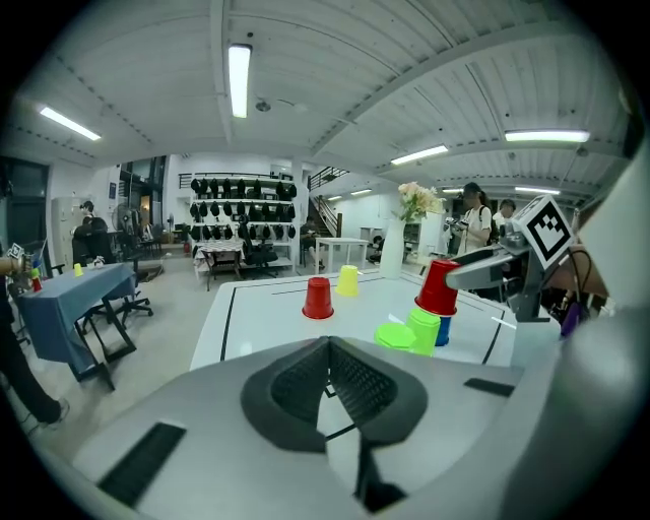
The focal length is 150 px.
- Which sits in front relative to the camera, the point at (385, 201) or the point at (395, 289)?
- The point at (395, 289)
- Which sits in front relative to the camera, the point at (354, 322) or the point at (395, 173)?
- The point at (354, 322)
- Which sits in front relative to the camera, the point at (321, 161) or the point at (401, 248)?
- The point at (401, 248)
